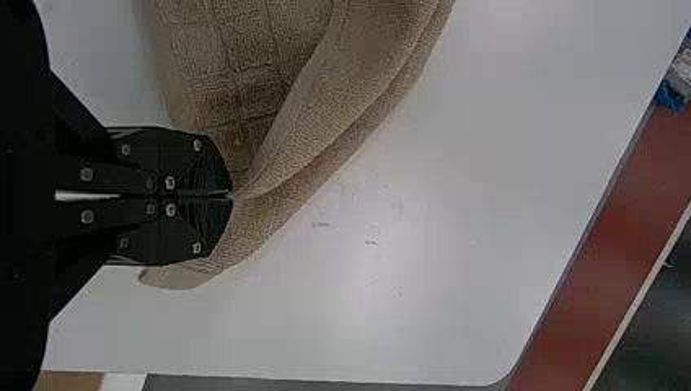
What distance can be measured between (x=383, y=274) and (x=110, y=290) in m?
0.20

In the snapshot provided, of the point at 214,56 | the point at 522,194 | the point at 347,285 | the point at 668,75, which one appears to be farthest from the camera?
the point at 668,75

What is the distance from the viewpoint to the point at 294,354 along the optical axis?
0.969ft

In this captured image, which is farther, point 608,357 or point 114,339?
point 608,357

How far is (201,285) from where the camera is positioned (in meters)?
0.25

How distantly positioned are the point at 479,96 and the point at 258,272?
0.23 meters

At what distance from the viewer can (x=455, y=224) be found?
12.83 inches

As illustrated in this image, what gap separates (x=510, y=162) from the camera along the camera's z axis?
13.03 inches

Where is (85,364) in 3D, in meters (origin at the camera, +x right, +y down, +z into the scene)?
(-0.174, 0.111, 0.229)

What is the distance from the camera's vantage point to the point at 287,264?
0.880 feet

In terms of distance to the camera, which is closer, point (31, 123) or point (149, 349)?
point (31, 123)

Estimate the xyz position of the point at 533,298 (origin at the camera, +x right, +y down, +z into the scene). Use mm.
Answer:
(213, 122, 410)

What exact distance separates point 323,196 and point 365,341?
5.92 inches

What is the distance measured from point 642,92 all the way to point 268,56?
15.89 inches

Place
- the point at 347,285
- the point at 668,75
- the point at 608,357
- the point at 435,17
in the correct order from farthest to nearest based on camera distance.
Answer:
the point at 608,357 > the point at 668,75 > the point at 347,285 > the point at 435,17

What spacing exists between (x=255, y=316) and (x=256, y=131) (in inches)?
5.62

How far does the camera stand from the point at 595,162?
38.2cm

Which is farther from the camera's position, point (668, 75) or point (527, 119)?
point (668, 75)

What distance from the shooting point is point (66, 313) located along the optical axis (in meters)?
0.22

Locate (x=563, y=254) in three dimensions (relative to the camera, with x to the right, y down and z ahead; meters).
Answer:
(0.245, 0.070, 0.406)

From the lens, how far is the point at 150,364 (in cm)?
24.7

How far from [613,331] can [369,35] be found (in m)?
2.87

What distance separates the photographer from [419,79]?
0.27 m
